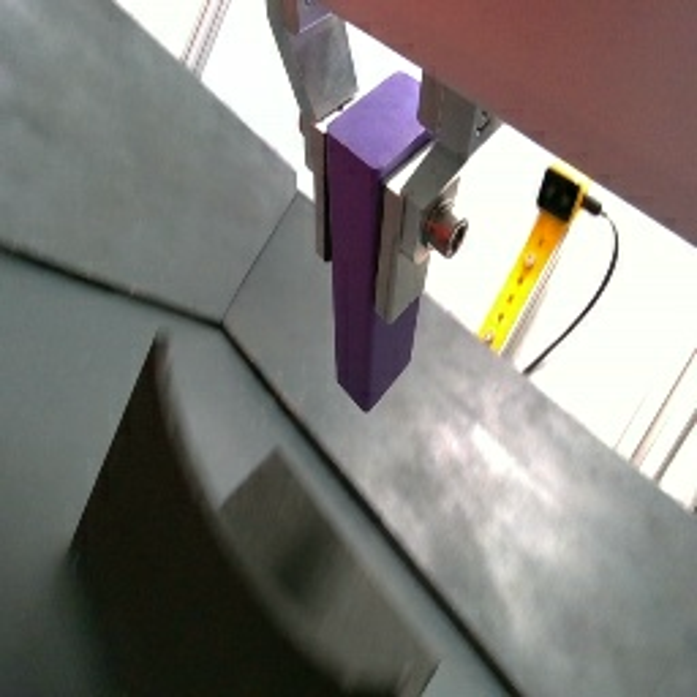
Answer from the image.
* **pixel (161, 529) depth (from camera):** 14.2 centimeters.
* **camera proximity pixel (83, 589) vs pixel (526, 431):** Pixel (83, 589).
* **pixel (695, 496) z-depth:** 39.5 centimeters.
* **pixel (652, 646) camera range:** 29.6 centimeters.
* **pixel (526, 287) observed depth:** 49.5 centimeters.
* **lens-to-pixel (164, 605) distance:** 13.7 centimeters.
* **Euclidean pixel (83, 589)–pixel (164, 605):** 4.3 centimeters.
* **straight-line distance pixel (161, 529) to pixel (526, 287):** 46.0 centimeters.
